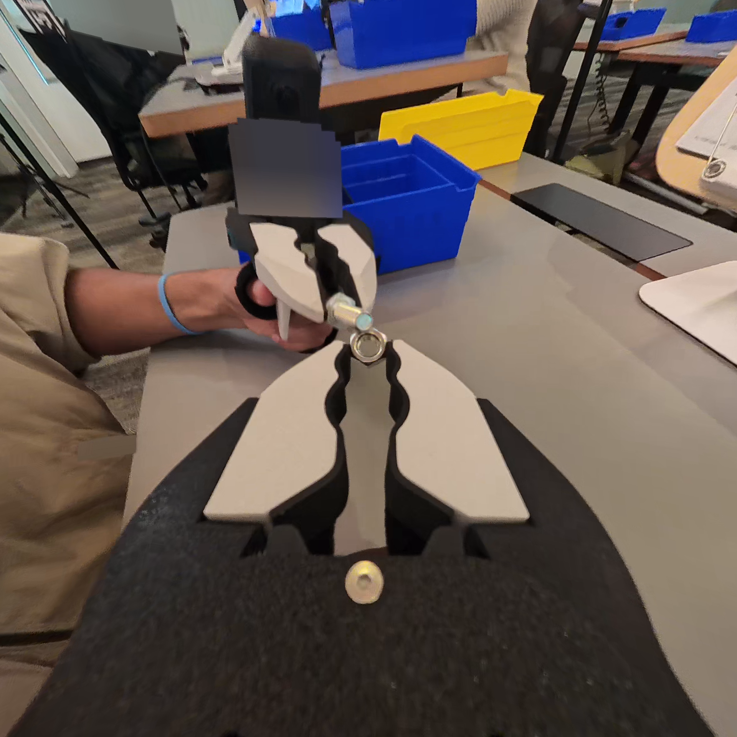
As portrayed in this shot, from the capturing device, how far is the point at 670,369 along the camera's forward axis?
0.927 feet

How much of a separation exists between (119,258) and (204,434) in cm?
258.3

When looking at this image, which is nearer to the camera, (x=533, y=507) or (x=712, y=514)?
(x=533, y=507)

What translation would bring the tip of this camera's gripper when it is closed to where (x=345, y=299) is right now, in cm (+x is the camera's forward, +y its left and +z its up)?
(1.3, 1.1, 2.5)

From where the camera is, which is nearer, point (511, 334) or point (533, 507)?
point (533, 507)

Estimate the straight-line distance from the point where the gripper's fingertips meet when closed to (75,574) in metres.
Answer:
0.308

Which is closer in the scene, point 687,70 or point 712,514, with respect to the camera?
point 712,514

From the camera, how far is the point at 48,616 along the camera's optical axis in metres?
0.221

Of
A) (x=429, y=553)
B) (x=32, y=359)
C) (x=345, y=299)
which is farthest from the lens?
(x=32, y=359)

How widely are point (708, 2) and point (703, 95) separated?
7.976 m

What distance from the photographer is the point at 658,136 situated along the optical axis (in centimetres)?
266.7

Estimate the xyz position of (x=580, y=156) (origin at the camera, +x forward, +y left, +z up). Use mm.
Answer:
(2259, -1546, 1552)

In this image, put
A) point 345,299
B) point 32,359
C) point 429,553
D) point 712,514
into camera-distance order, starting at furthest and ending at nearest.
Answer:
point 32,359 > point 712,514 > point 345,299 > point 429,553

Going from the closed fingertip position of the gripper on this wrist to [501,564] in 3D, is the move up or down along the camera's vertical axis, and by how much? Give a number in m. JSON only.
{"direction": "down", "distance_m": 0.045}

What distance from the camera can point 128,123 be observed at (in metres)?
1.604

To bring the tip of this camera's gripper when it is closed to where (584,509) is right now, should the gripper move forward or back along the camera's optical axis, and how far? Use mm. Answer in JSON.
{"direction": "back", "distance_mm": 79}

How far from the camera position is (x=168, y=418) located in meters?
0.297

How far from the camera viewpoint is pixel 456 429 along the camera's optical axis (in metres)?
0.083

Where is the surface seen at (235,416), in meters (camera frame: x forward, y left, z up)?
(0.087, 0.037, -0.014)

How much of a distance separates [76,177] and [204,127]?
15.164 feet

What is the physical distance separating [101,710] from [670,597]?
0.269m

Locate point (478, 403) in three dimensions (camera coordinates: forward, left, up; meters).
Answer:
(0.093, -0.033, -0.010)

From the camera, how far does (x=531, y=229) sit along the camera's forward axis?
0.467 m

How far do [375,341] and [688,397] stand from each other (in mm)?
298

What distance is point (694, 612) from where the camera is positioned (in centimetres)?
17.5

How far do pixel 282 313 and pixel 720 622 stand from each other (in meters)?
0.302

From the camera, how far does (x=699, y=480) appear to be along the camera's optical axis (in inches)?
8.65
